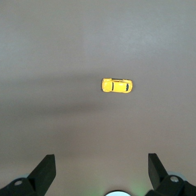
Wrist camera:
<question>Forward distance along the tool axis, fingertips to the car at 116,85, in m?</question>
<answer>0.386</answer>
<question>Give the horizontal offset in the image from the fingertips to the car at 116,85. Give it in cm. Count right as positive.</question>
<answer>2.9</answer>
